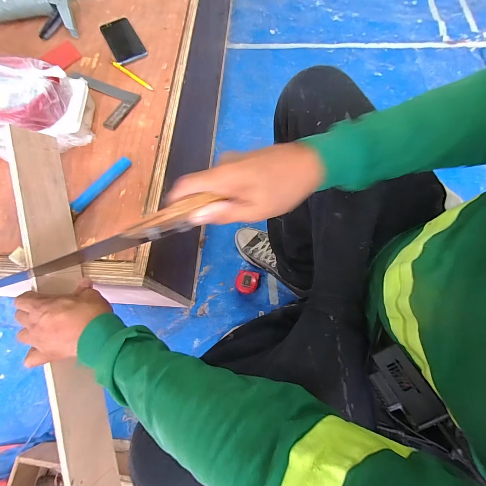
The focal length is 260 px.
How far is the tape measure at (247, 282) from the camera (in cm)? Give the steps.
Edge pixels: (235, 282), (259, 282)
True span across the line of sight ≈ 6.9 cm
Apparent span = 259 - 235 = 24 px
Depth = focal length × true span / apparent span = 260 × 6.9 / 24 = 74.8 cm
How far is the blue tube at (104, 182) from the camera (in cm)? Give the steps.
Edge pixels: (71, 211), (129, 159)
True span across the line of sight ≈ 14.6 cm
Apparent span = √((129 - 71)² + (211 - 159)²) = 78 px
Depth = focal length × true span / apparent span = 260 × 14.6 / 78 = 48.7 cm
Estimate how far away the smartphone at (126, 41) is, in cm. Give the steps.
Edge pixels: (113, 21), (134, 62)
True span across the line of sight ≈ 11.3 cm
Apparent span = √((134 - 113)² + (62 - 21)²) = 46 px
Depth = focal length × true span / apparent span = 260 × 11.3 / 46 = 63.9 cm
